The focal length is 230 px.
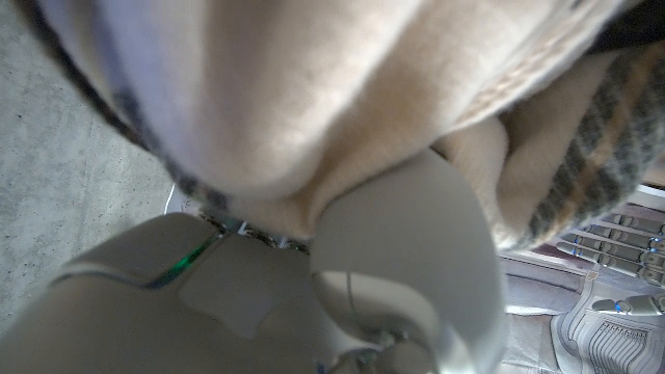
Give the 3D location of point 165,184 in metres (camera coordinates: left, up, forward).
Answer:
(0.541, 0.025, 0.768)

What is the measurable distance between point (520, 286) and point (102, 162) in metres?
1.186

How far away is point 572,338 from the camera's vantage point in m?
0.756

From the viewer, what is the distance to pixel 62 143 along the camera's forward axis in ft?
1.414

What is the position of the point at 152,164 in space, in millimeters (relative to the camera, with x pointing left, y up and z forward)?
(522, 77, 685)

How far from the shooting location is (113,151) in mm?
544

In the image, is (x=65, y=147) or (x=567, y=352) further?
(x=567, y=352)

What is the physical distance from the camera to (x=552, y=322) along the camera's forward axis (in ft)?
2.504

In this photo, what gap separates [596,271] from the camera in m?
0.724

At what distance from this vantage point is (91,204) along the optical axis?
0.510 metres

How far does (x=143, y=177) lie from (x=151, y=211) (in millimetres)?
111

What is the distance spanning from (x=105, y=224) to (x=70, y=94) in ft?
0.907

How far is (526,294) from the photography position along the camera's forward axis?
73.6cm

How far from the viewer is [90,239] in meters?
0.522

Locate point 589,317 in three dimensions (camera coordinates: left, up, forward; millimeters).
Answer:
(-846, -373, 746)

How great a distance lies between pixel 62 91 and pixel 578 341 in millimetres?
1478

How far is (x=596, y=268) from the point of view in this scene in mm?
722

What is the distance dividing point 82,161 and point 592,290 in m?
1.414

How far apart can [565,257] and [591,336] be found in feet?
0.908
